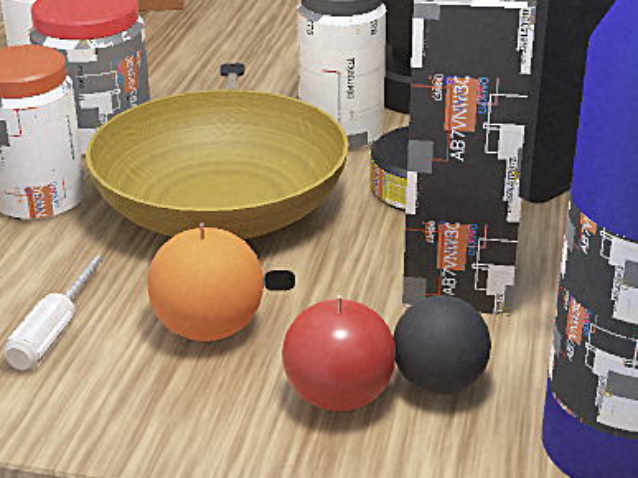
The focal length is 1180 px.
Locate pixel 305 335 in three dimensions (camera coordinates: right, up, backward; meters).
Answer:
(-0.007, -0.053, -0.647)

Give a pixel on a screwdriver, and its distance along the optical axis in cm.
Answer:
(45, 325), 71.1 cm

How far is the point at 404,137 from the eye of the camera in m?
0.888

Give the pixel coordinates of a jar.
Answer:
(28, 132)

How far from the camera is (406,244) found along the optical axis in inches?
28.96

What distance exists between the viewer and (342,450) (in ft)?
2.118

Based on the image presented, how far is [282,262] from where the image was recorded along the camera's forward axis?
80.6cm

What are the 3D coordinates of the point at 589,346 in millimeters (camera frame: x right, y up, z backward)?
(133, -53, -581)

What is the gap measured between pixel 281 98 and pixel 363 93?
0.211 feet

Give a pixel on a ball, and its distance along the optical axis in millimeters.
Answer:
[442,345], 651 millimeters

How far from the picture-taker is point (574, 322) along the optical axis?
0.585 metres

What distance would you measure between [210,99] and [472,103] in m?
0.301

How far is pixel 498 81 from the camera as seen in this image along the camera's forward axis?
0.668m

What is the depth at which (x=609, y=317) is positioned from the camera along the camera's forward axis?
564 mm

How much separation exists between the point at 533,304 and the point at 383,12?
0.271 metres

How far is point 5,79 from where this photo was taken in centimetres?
79.4
